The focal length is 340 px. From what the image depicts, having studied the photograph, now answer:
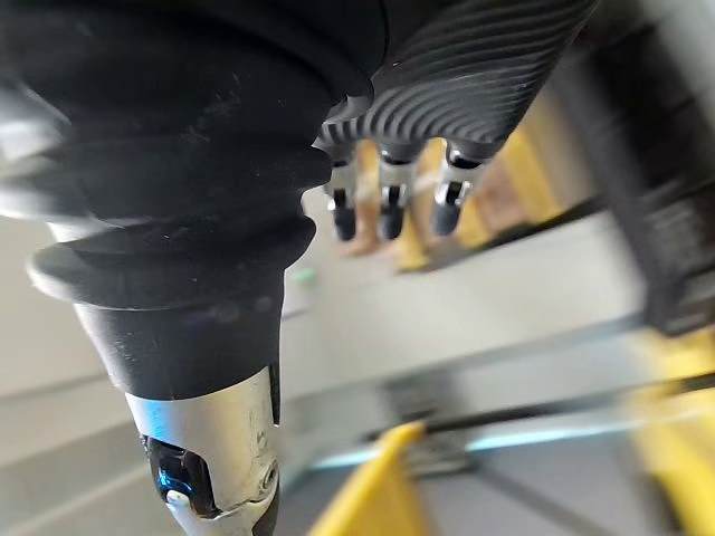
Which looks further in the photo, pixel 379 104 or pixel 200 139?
pixel 379 104

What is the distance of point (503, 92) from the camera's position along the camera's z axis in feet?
0.215

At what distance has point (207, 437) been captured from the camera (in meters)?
0.068

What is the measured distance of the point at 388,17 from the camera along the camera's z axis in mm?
45

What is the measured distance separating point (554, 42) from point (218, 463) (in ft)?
0.335

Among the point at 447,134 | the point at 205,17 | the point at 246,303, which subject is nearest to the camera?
the point at 205,17

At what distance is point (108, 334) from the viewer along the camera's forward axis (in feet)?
0.180

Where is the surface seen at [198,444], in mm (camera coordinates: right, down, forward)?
(-31, 33, 69)

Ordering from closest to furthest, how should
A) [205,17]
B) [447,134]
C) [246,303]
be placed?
[205,17]
[246,303]
[447,134]

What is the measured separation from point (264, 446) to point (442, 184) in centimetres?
12.5

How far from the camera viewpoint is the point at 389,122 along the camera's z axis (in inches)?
2.77

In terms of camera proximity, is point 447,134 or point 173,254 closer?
point 173,254

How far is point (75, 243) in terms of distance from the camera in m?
0.048

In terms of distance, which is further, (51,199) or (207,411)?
(207,411)

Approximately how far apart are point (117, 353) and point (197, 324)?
1.6 cm

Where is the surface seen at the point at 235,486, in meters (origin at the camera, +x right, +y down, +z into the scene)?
(-0.026, 0.047, 0.077)

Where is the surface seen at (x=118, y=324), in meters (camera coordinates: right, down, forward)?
(-0.037, 0.007, 0.054)

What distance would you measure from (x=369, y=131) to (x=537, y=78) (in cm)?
3.3

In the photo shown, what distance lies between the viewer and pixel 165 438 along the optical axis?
0.221ft

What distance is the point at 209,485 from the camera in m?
0.075

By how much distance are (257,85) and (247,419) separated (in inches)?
2.37

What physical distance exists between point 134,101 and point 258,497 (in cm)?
8.6

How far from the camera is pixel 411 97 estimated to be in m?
0.063
